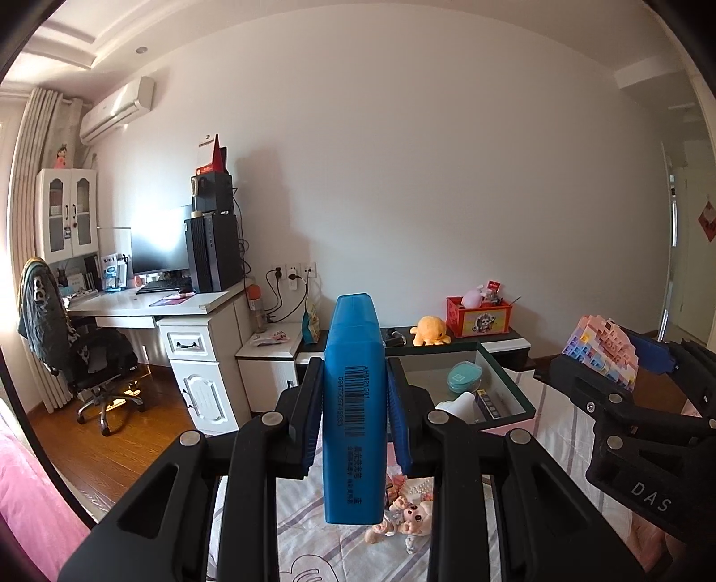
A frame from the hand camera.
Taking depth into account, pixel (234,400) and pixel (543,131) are 2.41 metres apart.
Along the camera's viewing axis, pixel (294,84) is 1.25 metres out.
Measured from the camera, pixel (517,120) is 1.25 metres away.
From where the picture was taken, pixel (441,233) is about 1.43 metres away.
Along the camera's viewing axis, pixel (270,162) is 1.36 metres out.
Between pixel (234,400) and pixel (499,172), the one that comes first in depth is pixel (234,400).
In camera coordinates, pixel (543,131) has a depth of 1.25 metres.
